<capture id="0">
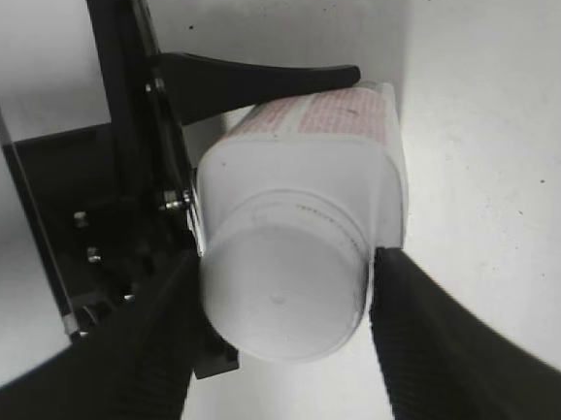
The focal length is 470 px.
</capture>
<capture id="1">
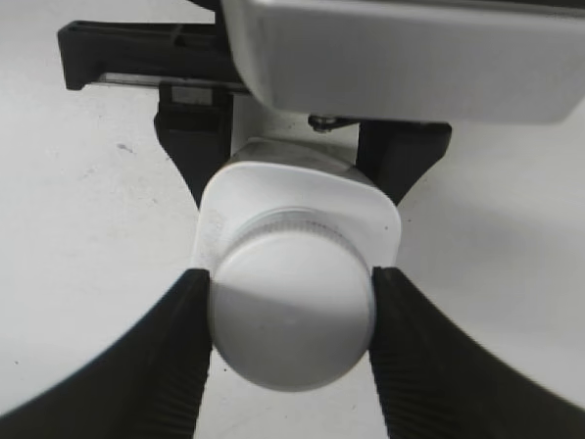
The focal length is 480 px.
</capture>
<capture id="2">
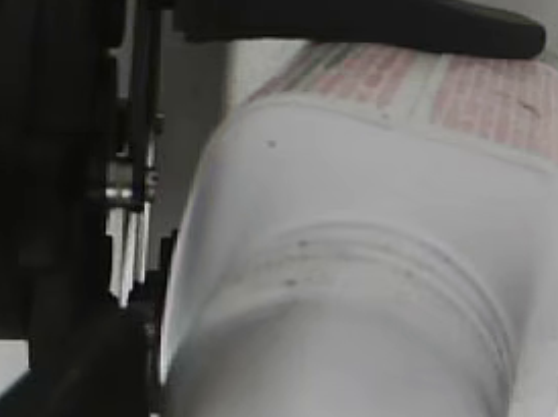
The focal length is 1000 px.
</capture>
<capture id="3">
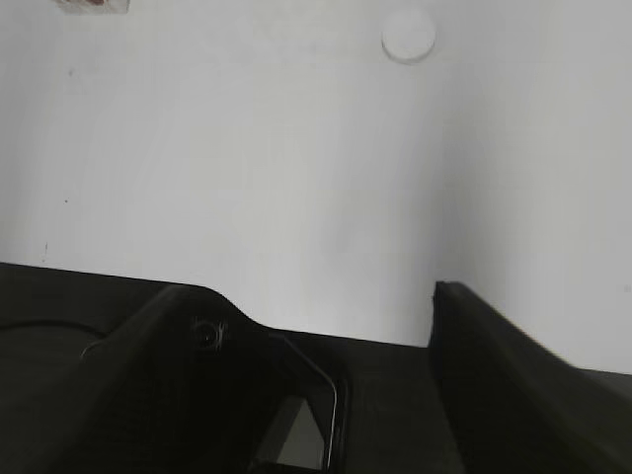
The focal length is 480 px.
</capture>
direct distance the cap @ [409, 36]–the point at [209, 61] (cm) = 15.6
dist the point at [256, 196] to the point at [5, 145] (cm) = 21.4
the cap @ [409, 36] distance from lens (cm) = 36.9
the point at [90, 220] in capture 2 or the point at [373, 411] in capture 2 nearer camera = point at [373, 411] in capture 2
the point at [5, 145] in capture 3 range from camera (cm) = 39.9
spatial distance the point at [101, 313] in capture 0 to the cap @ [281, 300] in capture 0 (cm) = 8.9
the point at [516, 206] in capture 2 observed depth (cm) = 12.5
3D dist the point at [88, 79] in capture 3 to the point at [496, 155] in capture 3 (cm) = 32.5
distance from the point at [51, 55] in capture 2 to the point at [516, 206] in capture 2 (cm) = 7.7
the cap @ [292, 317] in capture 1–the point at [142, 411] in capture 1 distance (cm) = 4.3
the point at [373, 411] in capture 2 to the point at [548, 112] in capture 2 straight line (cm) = 6.5
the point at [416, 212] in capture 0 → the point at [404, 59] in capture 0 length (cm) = 7.0
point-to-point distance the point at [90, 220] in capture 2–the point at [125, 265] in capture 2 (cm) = 3.2
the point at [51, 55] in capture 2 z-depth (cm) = 16.0
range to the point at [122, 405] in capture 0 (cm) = 6.9
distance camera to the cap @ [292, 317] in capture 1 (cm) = 10.6
